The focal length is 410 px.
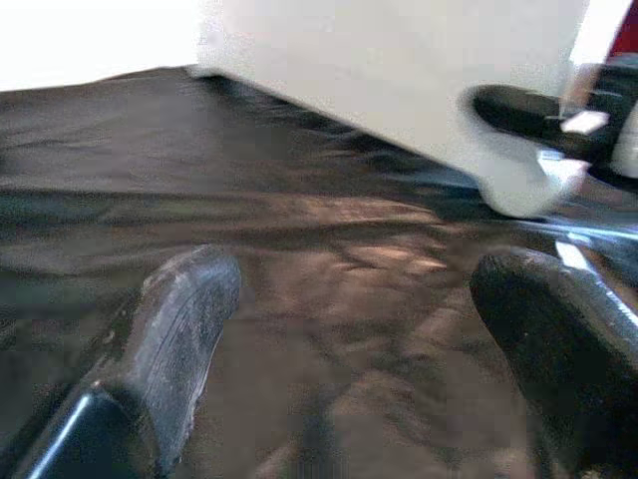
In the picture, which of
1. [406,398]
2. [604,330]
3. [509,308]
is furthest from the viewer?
[406,398]

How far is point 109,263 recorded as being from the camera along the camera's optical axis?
0.845 ft

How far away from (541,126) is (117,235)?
0.932ft

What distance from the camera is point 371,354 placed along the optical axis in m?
0.203

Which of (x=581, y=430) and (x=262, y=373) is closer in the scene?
(x=581, y=430)

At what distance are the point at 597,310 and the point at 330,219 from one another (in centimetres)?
23.5

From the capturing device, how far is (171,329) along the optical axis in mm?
67

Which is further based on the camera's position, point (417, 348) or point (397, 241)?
point (397, 241)

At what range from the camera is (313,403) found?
0.602ft

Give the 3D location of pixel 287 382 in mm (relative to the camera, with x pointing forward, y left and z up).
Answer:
(193, 17, -68)

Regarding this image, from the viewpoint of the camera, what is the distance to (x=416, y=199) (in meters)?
0.316

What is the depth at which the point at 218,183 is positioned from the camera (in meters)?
0.336

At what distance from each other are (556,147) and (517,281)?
0.201 metres

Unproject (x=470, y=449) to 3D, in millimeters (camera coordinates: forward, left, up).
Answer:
(165, -60, -86)

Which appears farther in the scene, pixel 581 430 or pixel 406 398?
pixel 406 398

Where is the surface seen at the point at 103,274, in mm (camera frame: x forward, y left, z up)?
(249, 136, -22)

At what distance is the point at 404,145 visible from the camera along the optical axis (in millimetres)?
353

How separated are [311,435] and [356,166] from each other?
0.239 m

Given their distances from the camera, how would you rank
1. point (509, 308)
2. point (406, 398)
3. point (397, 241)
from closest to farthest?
point (509, 308)
point (406, 398)
point (397, 241)

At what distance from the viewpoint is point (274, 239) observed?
0.914 ft

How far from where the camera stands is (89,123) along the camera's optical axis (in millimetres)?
434

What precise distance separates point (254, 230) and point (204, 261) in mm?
204

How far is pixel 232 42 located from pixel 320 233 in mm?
319
